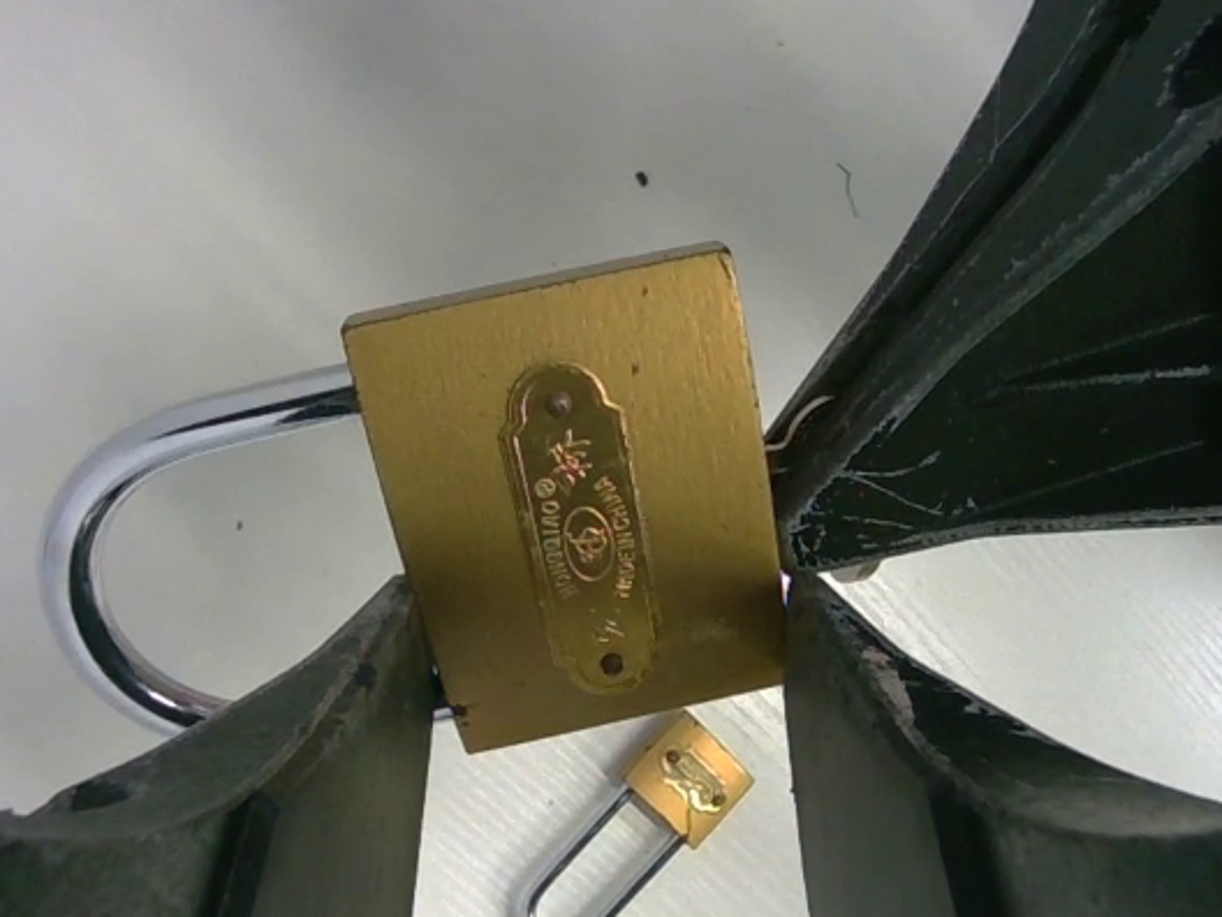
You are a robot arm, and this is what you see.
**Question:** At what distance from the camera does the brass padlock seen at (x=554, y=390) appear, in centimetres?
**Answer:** 12.6

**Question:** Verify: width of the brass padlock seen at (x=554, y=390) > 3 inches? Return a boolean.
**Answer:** False

